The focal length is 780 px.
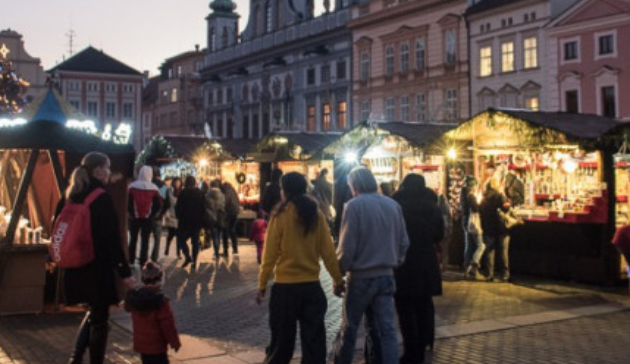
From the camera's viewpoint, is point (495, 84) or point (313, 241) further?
point (495, 84)

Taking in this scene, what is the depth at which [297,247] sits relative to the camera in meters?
5.93

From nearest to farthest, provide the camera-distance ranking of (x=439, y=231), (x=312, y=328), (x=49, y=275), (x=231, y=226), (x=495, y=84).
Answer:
1. (x=312, y=328)
2. (x=439, y=231)
3. (x=49, y=275)
4. (x=231, y=226)
5. (x=495, y=84)

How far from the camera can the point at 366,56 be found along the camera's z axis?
4472 cm

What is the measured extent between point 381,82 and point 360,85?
7.01 ft

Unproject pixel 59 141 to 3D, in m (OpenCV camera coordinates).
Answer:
(-3.32, -0.54, 10.44)

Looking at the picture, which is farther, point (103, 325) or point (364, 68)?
point (364, 68)

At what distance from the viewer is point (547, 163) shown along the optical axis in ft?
45.5

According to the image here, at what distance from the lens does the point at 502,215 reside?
12.8 metres

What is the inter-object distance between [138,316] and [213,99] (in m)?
58.4

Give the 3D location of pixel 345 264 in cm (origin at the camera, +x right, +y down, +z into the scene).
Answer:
(25, 65, 623)

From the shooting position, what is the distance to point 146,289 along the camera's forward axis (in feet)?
20.8

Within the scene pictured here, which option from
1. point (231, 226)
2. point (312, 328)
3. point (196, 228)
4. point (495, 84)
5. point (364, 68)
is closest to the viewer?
point (312, 328)

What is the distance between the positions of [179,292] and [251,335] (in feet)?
11.2

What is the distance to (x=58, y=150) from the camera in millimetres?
10460

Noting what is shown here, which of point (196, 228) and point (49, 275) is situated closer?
point (49, 275)

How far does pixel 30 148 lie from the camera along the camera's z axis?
10.4 m

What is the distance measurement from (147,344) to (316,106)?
142 feet

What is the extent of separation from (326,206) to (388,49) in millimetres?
26922

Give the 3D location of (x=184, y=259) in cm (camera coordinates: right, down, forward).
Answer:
(-256, 151, 1577)

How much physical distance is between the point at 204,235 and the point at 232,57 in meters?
43.4

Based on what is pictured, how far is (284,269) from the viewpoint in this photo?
594cm

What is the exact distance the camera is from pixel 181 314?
9866 mm
